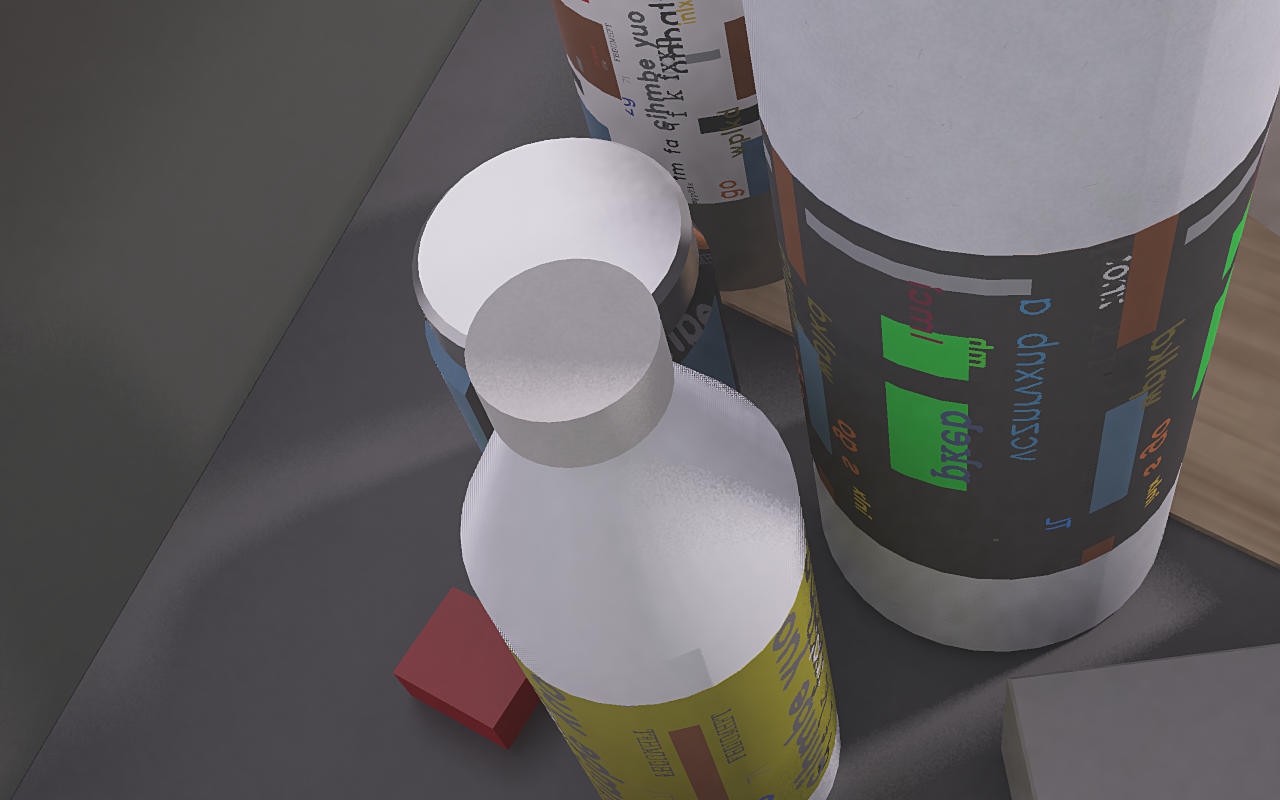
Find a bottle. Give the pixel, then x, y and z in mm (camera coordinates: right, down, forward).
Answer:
[644,549], at (1, 24, 230)

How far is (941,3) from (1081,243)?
5.4 centimetres

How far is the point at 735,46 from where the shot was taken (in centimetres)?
35.1

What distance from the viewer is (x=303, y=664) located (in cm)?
38.9

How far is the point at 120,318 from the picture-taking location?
19.67 inches

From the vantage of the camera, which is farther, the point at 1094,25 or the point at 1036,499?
the point at 1036,499

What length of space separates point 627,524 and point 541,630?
28 mm

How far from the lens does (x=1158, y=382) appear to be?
0.27m

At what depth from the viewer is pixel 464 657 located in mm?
364

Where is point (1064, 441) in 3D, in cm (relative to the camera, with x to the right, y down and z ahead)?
(8.0, 0.8, 27.3)

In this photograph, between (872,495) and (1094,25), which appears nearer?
(1094,25)

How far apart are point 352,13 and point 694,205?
256 mm

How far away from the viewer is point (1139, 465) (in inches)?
11.55

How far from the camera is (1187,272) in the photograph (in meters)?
0.24

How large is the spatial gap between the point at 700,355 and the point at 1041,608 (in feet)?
0.33

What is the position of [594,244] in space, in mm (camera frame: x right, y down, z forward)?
(-10, -33, 307)

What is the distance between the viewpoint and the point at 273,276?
0.58 meters

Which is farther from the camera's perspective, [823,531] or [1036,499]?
[823,531]
